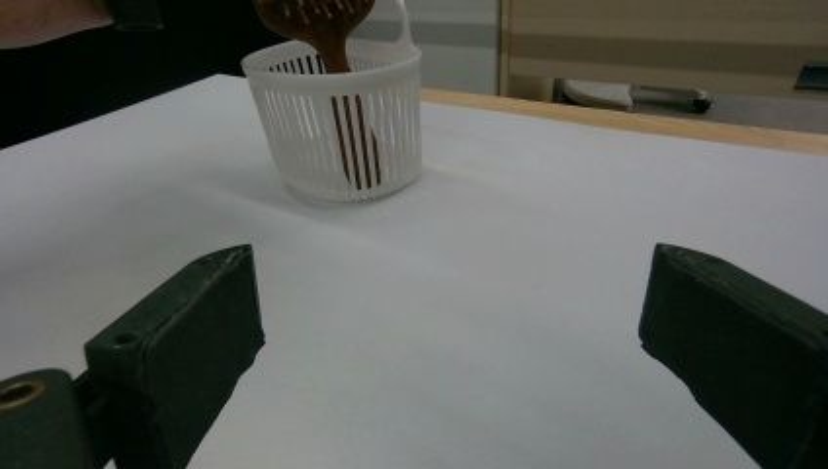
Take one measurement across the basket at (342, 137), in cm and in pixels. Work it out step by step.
True span ~ 12.2 cm
Opposite edges: (265, 139), (421, 87)
Apparent span = sqrt((421 - 265)**2 + (139 - 87)**2) = 164 px
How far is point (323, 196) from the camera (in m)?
0.310
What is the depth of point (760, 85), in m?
1.115
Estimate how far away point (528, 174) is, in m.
0.336
